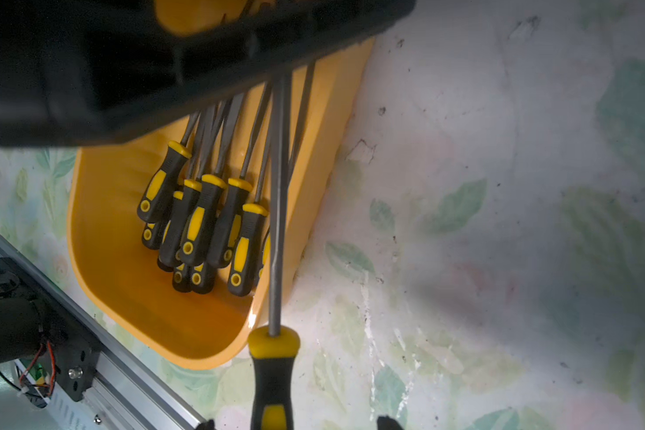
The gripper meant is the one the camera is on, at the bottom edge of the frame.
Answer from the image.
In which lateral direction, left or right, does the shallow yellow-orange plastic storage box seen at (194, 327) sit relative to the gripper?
I'd say left.
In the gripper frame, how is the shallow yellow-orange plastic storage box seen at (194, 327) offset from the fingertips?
Move the gripper 2.5 in to the left, 1.6 in down and 3.9 in forward.
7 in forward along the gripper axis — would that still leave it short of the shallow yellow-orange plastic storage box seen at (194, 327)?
No
